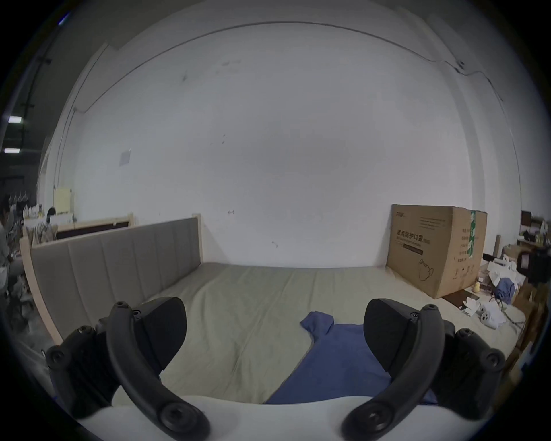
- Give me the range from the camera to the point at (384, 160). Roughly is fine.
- roughly 1.04 m
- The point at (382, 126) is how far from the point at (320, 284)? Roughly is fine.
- roughly 1.30 m
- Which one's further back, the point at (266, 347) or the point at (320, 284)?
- the point at (320, 284)
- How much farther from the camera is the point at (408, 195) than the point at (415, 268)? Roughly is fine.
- roughly 0.30 m
